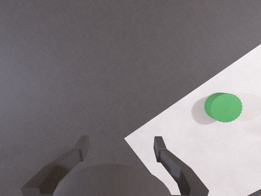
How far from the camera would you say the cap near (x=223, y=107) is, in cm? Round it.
21cm
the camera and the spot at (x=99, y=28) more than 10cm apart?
yes
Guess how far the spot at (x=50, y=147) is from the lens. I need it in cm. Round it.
29cm
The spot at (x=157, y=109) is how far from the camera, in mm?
251mm
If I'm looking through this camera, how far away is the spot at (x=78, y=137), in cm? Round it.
28cm
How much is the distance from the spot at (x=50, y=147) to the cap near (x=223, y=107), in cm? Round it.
38cm
